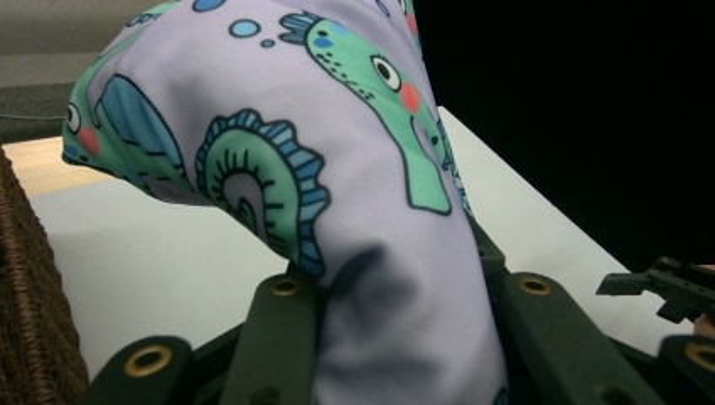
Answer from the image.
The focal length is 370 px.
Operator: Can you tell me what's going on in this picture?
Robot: A dark gripper is holding up a pale lilac piece of fabric printed with green and blue seahorses above a white surface, with a brown woven basket at the left edge.
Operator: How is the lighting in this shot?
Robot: Rather dim, with a very dark background on the right
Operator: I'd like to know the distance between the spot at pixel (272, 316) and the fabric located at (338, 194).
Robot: The estimated distance from the fabric located at (338, 194) to the spot at pixel (272, 316) is 26 mm.
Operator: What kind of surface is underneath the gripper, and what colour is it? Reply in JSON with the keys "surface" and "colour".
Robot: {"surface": "flat tabletop", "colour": "white"}
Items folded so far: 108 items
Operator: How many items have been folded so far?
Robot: 108 items
